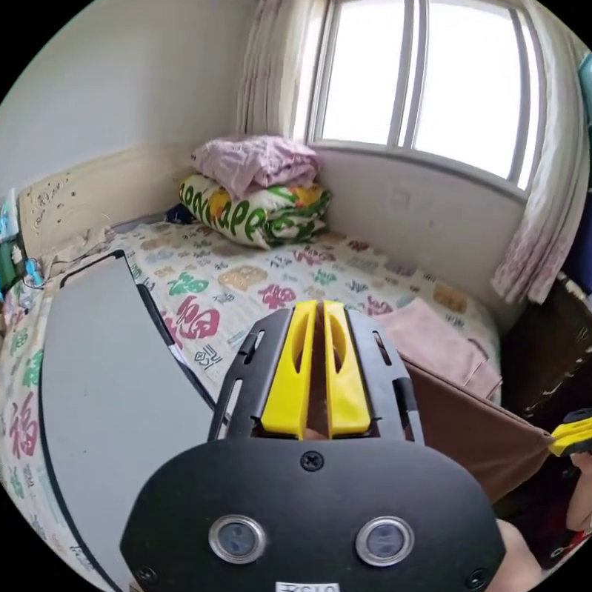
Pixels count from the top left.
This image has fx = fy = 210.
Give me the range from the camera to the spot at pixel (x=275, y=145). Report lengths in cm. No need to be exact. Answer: Approximately 107 cm.
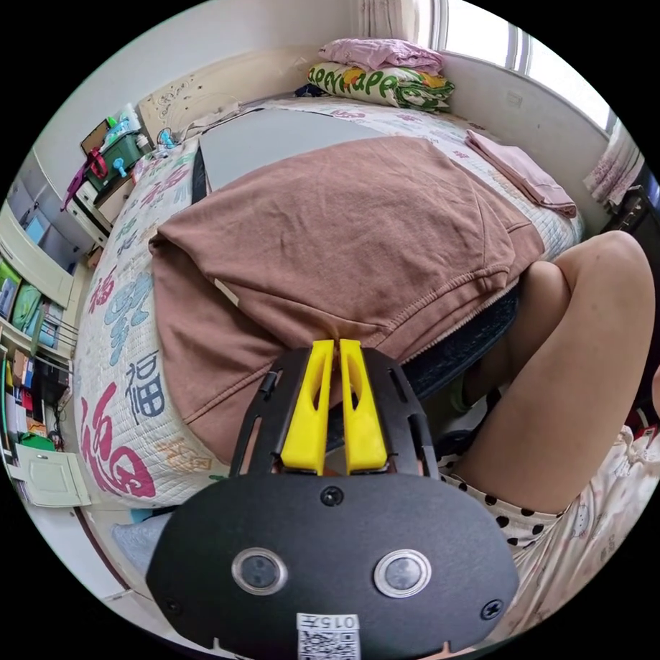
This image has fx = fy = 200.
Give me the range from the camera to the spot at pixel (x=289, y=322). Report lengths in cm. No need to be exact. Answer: Approximately 20 cm.
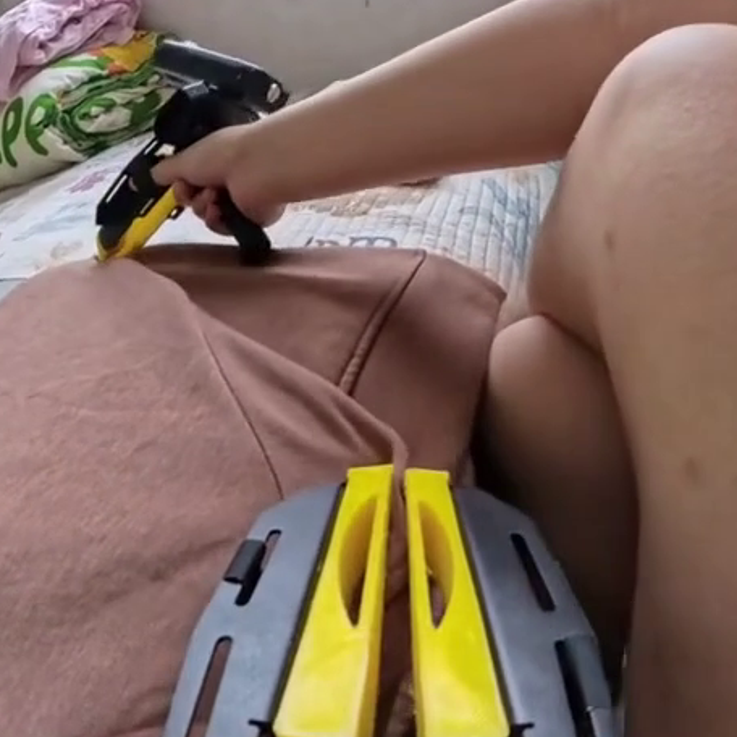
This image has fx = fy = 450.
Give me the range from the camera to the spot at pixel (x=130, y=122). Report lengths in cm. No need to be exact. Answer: Approximately 130 cm.
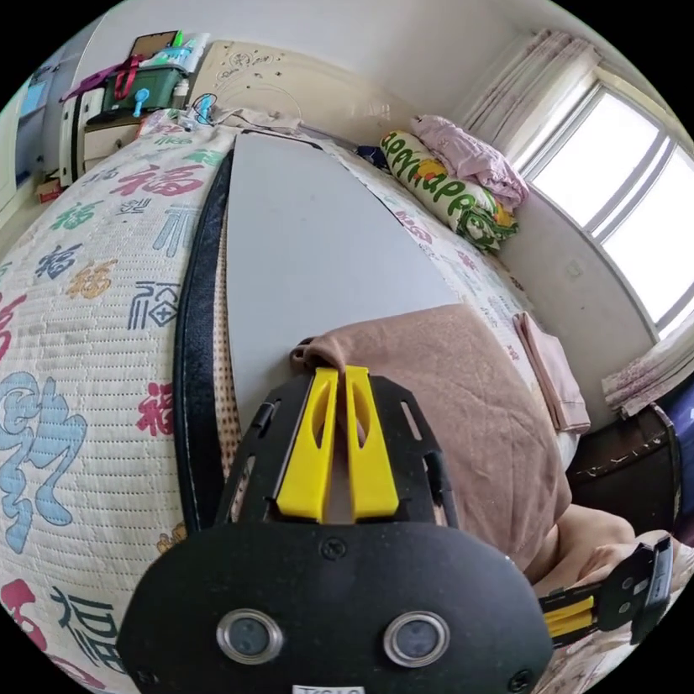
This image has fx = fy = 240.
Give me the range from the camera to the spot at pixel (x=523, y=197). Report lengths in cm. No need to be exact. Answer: Approximately 118 cm.
